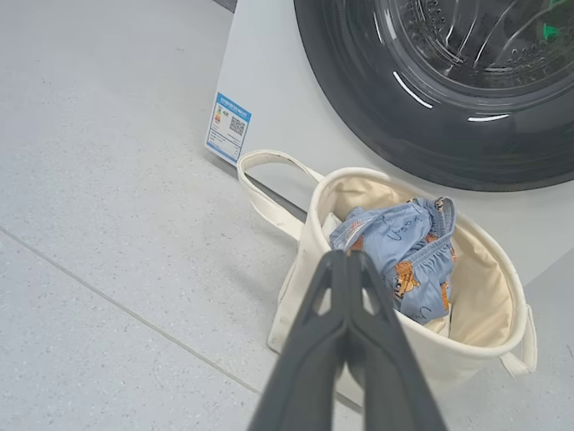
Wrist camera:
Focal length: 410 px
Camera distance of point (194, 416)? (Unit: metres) The camera is 0.511m from point (194, 416).
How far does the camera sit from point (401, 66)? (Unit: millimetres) Approximately 538mm.
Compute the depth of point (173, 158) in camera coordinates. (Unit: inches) The camera is 32.1in from point (173, 158).
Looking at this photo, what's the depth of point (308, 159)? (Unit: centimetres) Roughly 70.7cm.
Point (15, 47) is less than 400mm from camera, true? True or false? false
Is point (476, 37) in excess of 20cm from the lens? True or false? true
